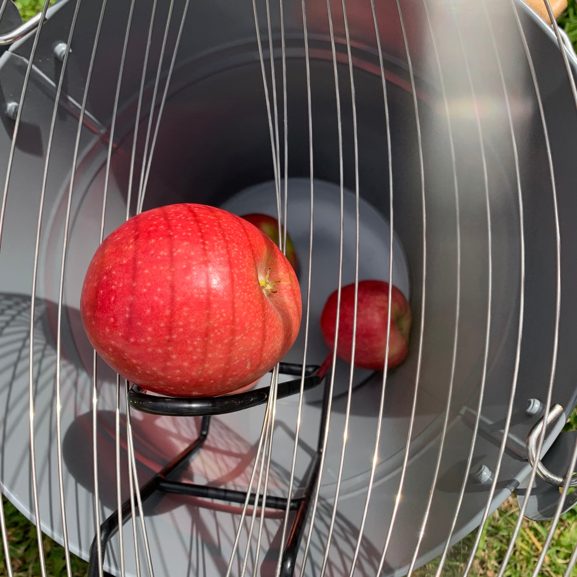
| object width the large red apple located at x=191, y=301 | 8 centimetres |
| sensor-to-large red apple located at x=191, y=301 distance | 24 centimetres |
